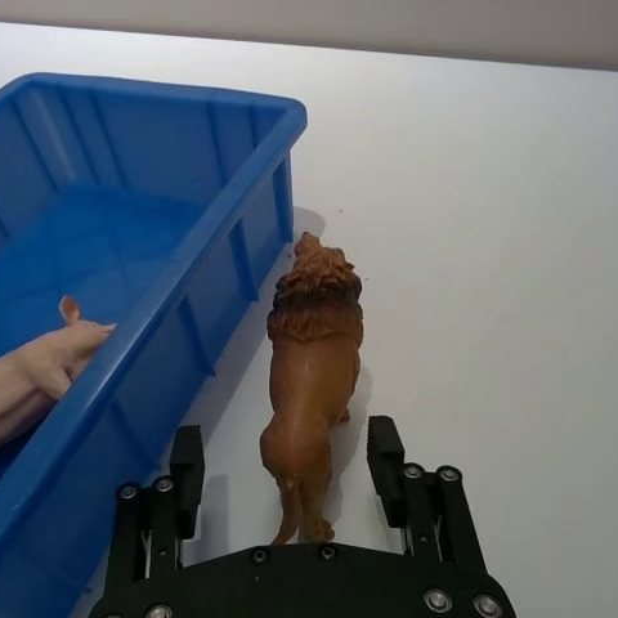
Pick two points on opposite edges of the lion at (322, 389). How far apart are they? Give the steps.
True span: about 3.1 cm
Edge pixels: (269, 386), (354, 392)
Span in the image = sqrt((354 - 269)^2 + (392 - 386)^2) = 85 px
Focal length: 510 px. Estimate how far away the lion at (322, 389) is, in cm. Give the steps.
Depth = focal length * true span / span in the image = 510 * 3.1 / 85 = 18.6 cm
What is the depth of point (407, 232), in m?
0.283
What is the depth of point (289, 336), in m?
0.177
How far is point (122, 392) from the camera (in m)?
0.165
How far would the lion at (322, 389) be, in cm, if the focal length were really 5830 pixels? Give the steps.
Depth = focal length * true span / span in the image = 5830 * 3.1 / 85 = 212.6 cm
